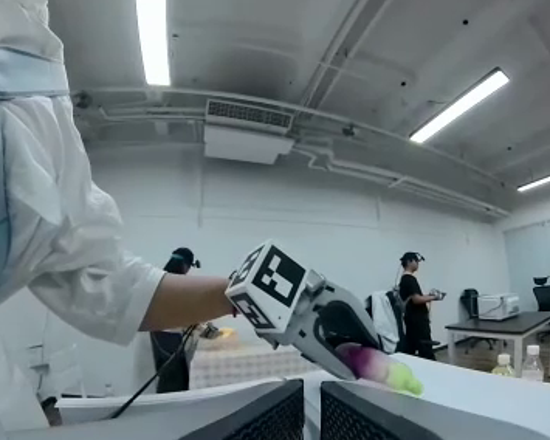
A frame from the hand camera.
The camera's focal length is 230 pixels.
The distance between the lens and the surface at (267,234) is 113.7in.
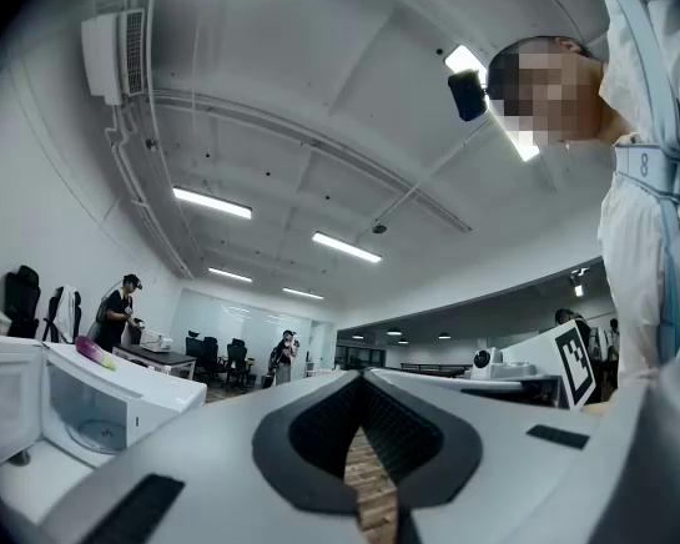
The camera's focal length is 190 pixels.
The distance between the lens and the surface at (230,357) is 147.8in.
